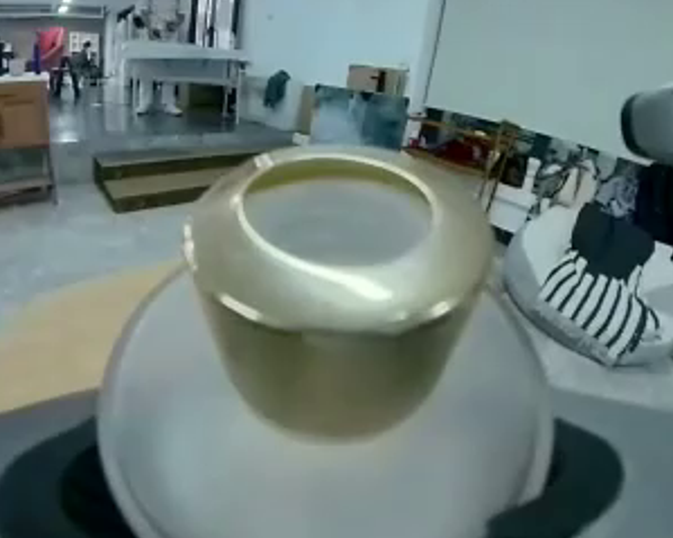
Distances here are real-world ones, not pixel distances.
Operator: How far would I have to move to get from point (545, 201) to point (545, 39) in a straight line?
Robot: Around 99.9 cm
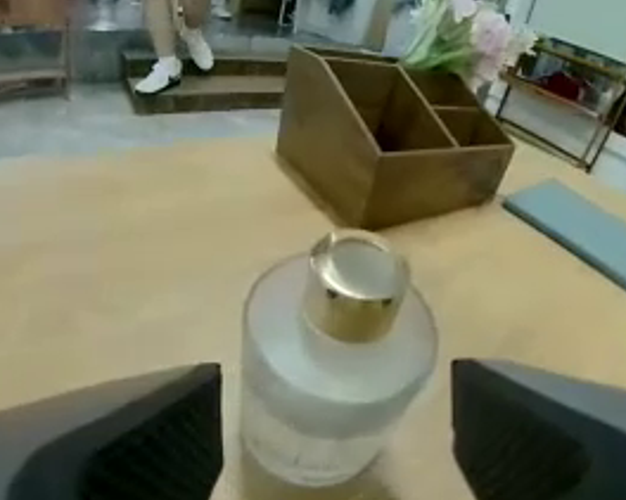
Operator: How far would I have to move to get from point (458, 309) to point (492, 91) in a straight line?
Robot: Around 209.4 cm
